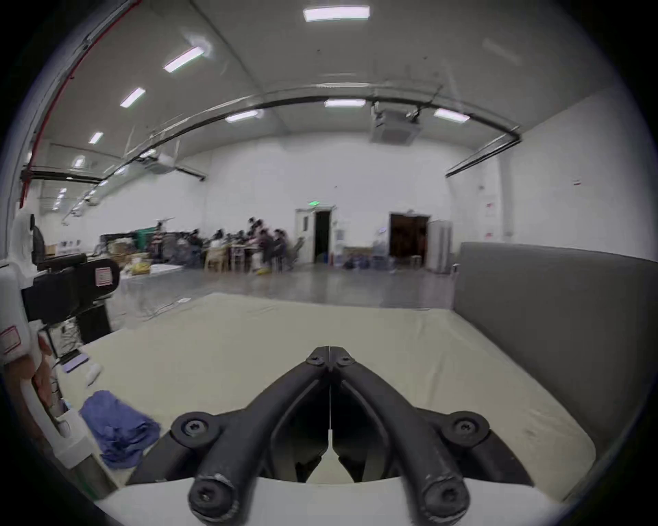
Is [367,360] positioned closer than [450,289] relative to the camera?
Yes

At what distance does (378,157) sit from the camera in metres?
6.601

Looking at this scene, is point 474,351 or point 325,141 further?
point 325,141

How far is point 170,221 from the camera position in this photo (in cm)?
771.9

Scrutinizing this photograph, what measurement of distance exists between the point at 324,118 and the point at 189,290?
676.2 centimetres

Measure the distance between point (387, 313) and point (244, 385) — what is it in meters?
1.002

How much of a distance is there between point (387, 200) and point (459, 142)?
4.288 m

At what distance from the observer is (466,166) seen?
16.306 feet

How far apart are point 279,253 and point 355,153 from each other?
15.809ft

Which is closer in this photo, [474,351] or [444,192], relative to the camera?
[474,351]

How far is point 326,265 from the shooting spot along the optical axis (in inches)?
285.85

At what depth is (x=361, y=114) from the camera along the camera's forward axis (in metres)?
5.374

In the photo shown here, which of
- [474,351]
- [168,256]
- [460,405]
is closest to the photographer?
[460,405]

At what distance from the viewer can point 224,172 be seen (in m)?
7.188

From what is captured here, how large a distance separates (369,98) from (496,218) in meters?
6.363

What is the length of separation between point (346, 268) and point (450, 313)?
5.405 meters

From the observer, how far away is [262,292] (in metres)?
3.427

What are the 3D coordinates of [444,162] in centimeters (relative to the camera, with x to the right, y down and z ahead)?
(467.6, -408.5, 632.3)

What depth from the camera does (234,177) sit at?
7186 mm

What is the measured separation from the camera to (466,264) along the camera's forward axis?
3.577 feet

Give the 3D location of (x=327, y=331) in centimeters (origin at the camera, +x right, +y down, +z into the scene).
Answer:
(-0.6, 36.4, 99.3)

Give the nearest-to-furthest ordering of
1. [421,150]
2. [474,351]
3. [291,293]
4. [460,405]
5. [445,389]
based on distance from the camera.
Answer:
[460,405], [445,389], [474,351], [291,293], [421,150]

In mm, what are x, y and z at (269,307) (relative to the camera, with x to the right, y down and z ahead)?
(-418, 312, 1314)
